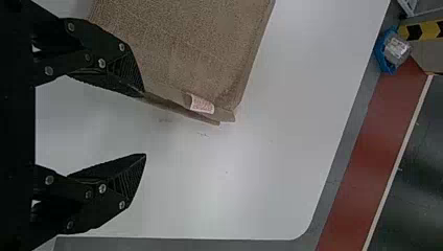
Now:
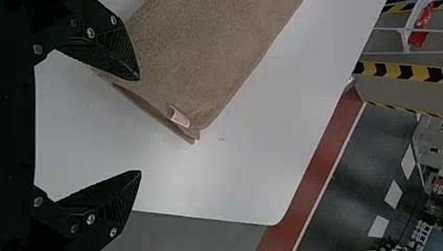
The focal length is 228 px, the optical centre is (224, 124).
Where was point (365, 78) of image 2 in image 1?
[426, 44]
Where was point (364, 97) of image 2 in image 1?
[428, 68]
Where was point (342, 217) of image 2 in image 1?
[421, 216]
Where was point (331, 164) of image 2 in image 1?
[395, 153]
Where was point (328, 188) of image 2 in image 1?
[395, 183]
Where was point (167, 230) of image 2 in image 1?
[205, 241]
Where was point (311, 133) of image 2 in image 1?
[332, 104]
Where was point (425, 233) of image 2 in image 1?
out of view
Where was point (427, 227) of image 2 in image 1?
out of view
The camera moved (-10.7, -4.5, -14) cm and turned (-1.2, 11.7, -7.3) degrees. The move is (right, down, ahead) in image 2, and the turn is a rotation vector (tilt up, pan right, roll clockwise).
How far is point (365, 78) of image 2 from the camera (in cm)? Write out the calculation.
Same point in image 1: (426, 44)
Lens distortion: small
Corrected for the turn = (426, 44) rotated by (1.2, -11.7, 7.3) degrees = (363, 70)
Parallax in y = 70 − 78 = -8 px, too small to triangulate
Depth by eye ≈ 229.2 cm
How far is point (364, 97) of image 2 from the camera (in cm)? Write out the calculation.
Same point in image 1: (428, 68)
Lens distortion: small
Corrected for the turn = (428, 68) rotated by (1.2, -11.7, 7.3) degrees = (362, 91)
Parallax in y = 91 − 97 = -6 px, too small to triangulate
Depth by eye ≈ 270.0 cm
